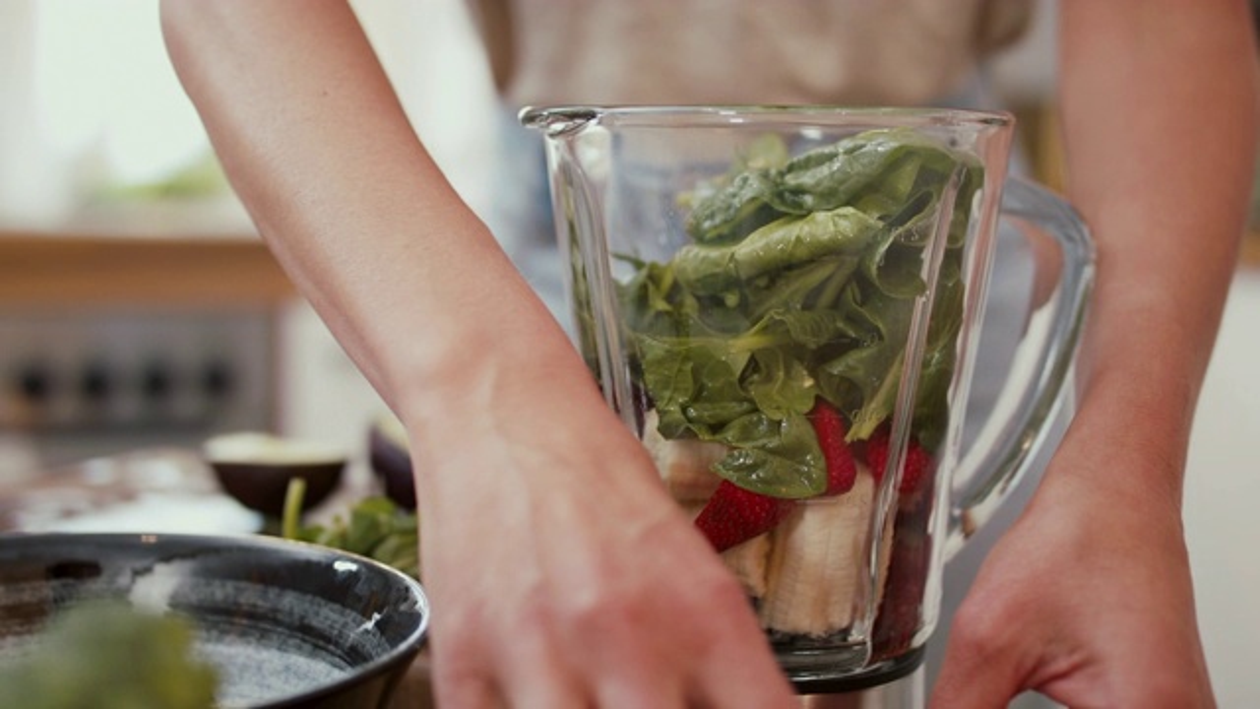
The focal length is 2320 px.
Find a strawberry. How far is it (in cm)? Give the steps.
Position in the image: (739, 515)
Edge pixels: (695, 524), (794, 503)
Size in the image = sqrt((794 - 695)^2 + (524 - 503)^2) = 101 px
Physical size: about 3.2 cm
Depth = focal length * physical size / size in the image = 2320 * 3.2 / 101 = 73.5 cm
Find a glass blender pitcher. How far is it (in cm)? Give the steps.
Position in the image: (816, 343)
Edge pixels: (705, 107), (922, 658)
Size in the image = sqrt((922 - 705)^2 + (658 - 107)^2) = 592 px
Physical size: about 19.0 cm
Depth = focal length * physical size / size in the image = 2320 * 19.0 / 592 = 74.5 cm
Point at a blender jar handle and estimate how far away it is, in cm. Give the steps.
Position in the image: (1028, 367)
Edge pixels: (949, 556), (1071, 209)
Size in the image = sqrt((1071 - 949)^2 + (556 - 209)^2) = 368 px
Physical size: about 13.5 cm
Depth = focal length * physical size / size in the image = 2320 * 13.5 / 368 = 85.1 cm
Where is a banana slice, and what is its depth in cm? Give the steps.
Position in the image: (819, 564)
Edge pixels: (790, 631), (861, 469)
Size in the image = sqrt((861 - 790)^2 + (631 - 469)^2) = 177 px
Physical size: about 5.6 cm
Depth = focal length * physical size / size in the image = 2320 * 5.6 / 177 = 73.4 cm
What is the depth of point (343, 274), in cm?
72.6
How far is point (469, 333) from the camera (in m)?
0.684
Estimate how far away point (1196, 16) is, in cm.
105.1
